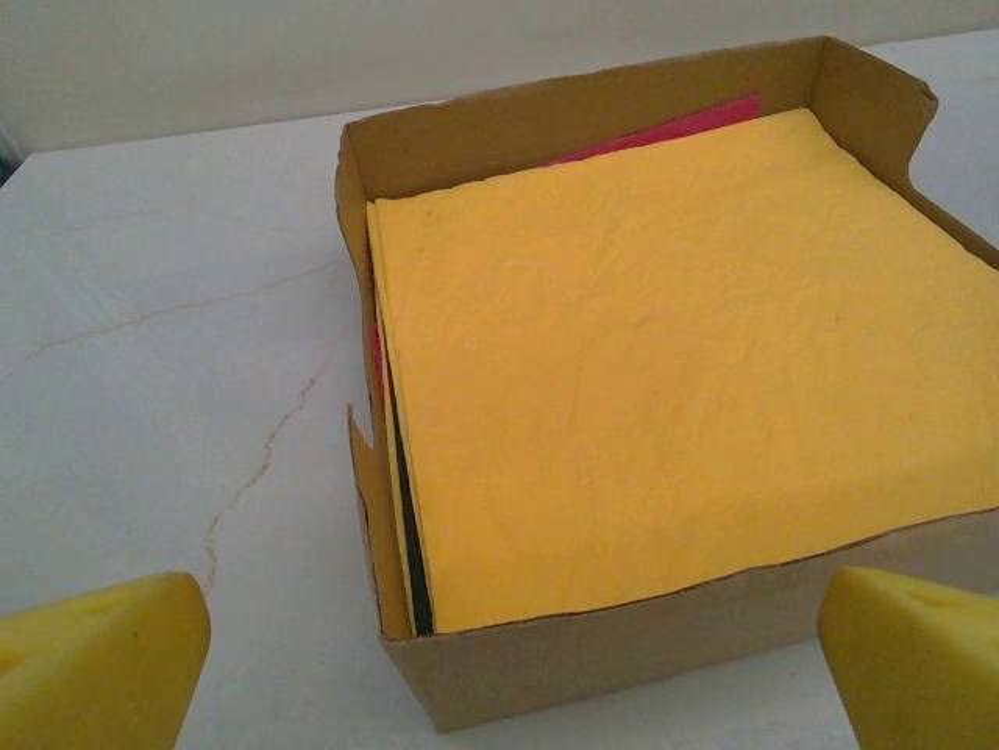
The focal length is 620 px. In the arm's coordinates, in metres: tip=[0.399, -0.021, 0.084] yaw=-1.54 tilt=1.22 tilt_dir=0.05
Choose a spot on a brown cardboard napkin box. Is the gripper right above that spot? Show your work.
Brown cardboard napkin box: pixel (625, 639)
Where the gripper would land: (518, 651)
Gap right in the picture ≈ 0.019 m
Gap up in the picture ≈ 0.004 m
Picture right, in the arm's axes = (cos(yaw), sin(yaw)) = (cos(-1.54), sin(-1.54)) = (0.031, -1.000)
Picture up, in the arm's axes = (-sin(yaw), cos(yaw)) = (1.000, 0.031)
Move = gap right × picture right + gap up × picture up = 0.019 × (0.031, -1.000) + 0.004 × (1.000, 0.031) = (0.005, -0.019) m
Goal = tip + move = (0.399, -0.021) + (0.005, -0.019) = (0.404, -0.040) m
Length of the move = √(0.005² + (-0.019)²) = 0.01965 m
Lined up (within 0.02 m)? 0.01965 < 0.02, so yes
